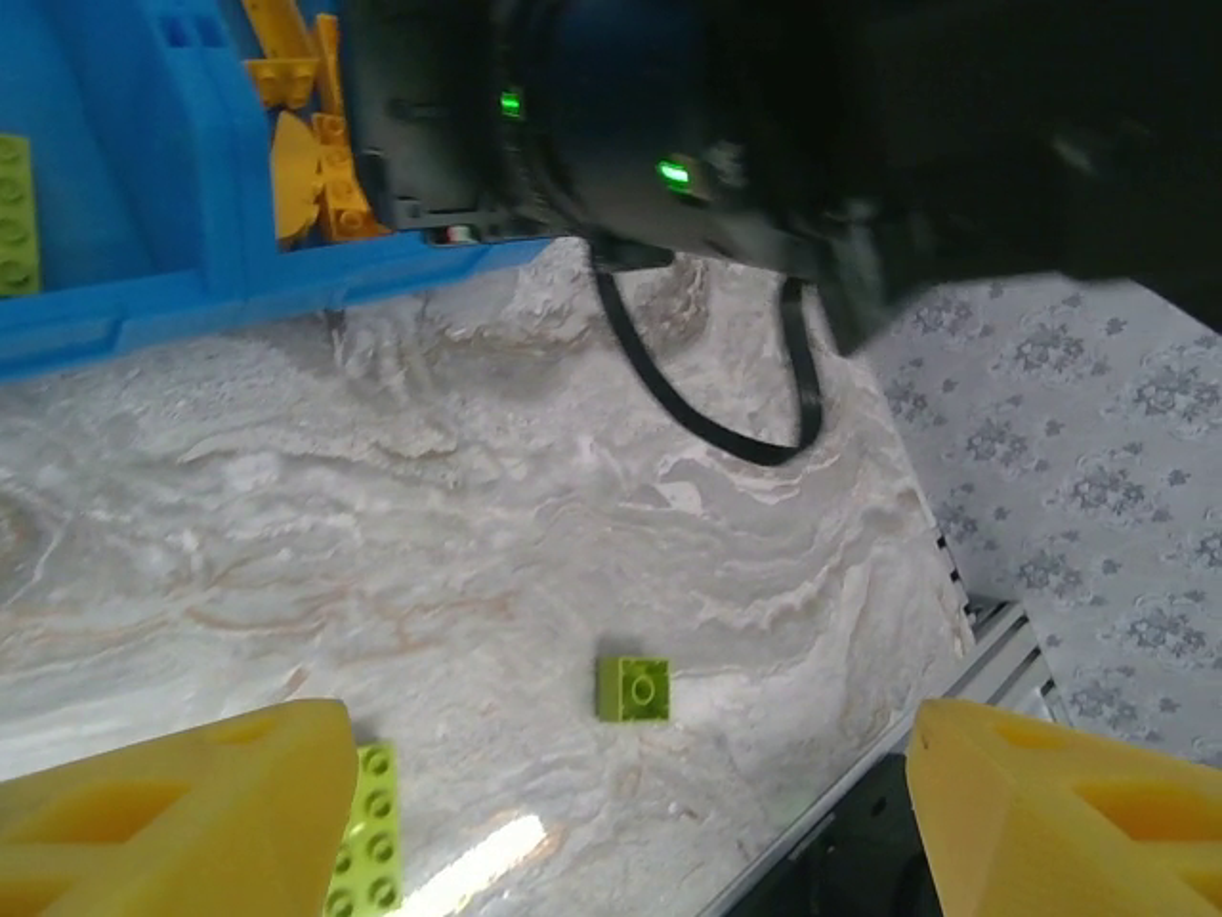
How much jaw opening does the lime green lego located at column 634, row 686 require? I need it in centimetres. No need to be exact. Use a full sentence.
From the image, the width of the lime green lego located at column 634, row 686 is estimated at 4cm.
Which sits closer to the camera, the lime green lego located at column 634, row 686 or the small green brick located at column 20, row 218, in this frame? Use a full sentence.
Between the lime green lego located at column 634, row 686 and the small green brick located at column 20, row 218, the one that comes first in depth is the small green brick.
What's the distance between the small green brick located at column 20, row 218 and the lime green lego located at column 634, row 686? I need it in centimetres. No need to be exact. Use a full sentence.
The estimated distance from the lime green lego located at column 634, row 686 to the small green brick located at column 20, row 218 is 32cm.
